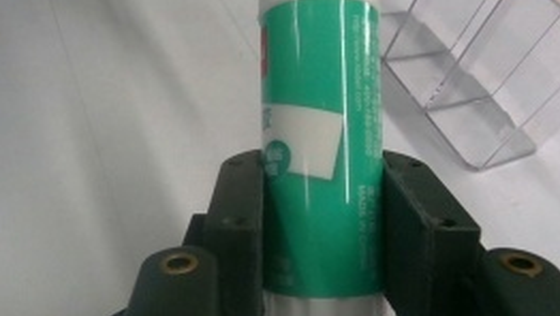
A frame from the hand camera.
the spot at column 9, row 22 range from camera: 21.8 cm
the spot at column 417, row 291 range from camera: 7.8 cm
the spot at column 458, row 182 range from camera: 22.8 cm
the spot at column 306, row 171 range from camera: 9.0 cm
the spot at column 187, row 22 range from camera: 25.1 cm
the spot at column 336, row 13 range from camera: 9.1 cm
